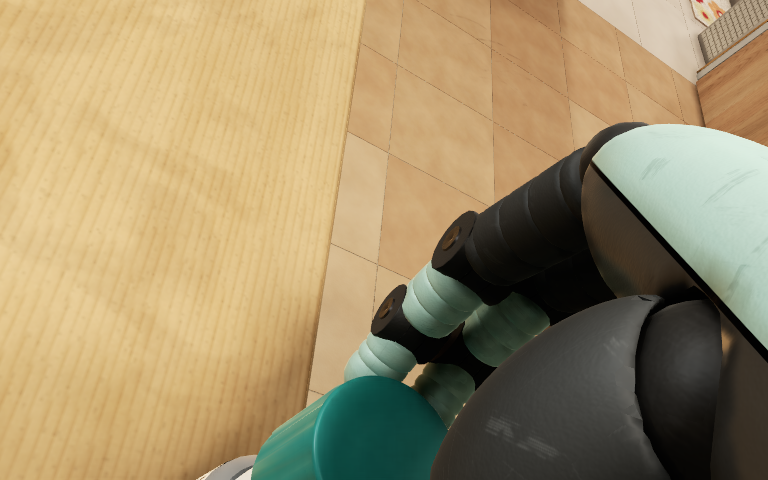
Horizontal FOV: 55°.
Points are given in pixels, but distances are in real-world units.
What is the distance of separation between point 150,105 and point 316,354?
3.321 ft

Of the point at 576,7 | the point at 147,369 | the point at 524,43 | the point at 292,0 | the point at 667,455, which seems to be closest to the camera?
the point at 667,455

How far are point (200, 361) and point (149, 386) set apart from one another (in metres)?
0.02

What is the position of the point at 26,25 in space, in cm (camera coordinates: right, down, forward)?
(-15.3, -9.2, 31.4)

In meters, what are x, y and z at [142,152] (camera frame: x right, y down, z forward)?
(-0.104, -0.038, 0.317)

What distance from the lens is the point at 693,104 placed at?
2939mm

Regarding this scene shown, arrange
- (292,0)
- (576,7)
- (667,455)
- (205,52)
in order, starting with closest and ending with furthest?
(667,455)
(205,52)
(292,0)
(576,7)

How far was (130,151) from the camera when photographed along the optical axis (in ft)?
1.03

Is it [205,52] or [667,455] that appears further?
[205,52]

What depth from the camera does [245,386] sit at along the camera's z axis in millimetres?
291

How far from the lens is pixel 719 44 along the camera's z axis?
322.1cm

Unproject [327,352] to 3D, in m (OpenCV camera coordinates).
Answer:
(-0.102, 0.203, 1.324)

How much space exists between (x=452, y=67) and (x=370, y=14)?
27.4cm

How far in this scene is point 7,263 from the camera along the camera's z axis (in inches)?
10.26

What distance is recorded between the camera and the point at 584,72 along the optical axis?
2.51m

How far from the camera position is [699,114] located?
9.593 feet

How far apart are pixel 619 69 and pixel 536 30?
0.43 meters

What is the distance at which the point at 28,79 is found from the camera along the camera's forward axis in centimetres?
30.2

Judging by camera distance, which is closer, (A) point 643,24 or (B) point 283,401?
(B) point 283,401

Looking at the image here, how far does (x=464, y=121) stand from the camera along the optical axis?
194.0 cm

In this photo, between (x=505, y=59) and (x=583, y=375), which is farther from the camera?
(x=505, y=59)

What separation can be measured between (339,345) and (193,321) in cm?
106.8

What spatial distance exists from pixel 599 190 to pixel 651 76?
9.738 ft
